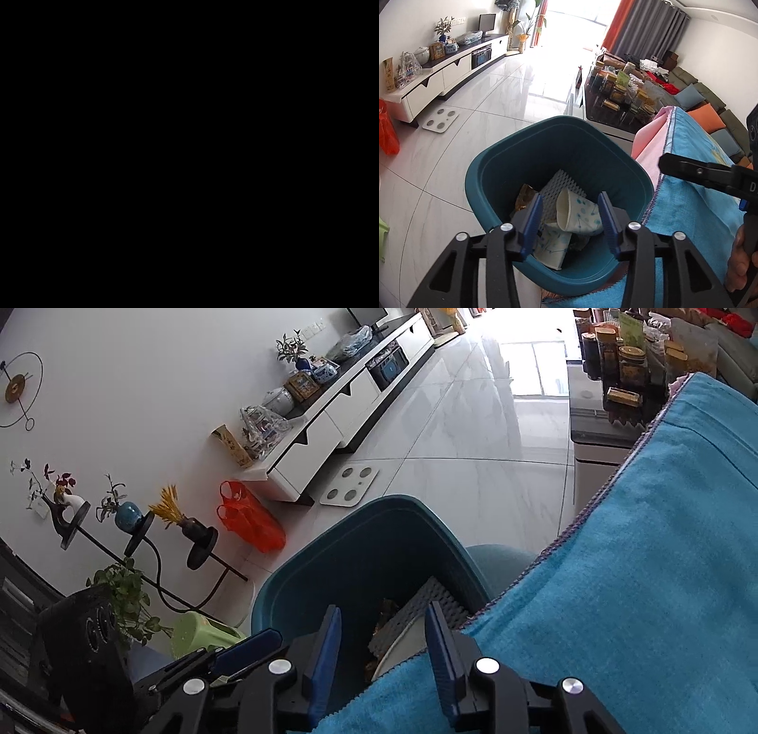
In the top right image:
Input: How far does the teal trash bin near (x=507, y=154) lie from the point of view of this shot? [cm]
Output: 19
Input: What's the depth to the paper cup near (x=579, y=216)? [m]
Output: 0.23
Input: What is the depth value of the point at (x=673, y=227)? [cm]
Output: 10
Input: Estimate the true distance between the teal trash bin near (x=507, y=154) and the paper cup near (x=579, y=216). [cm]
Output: 14
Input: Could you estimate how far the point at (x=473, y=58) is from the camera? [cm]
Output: 129
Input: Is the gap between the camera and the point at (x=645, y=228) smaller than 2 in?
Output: no
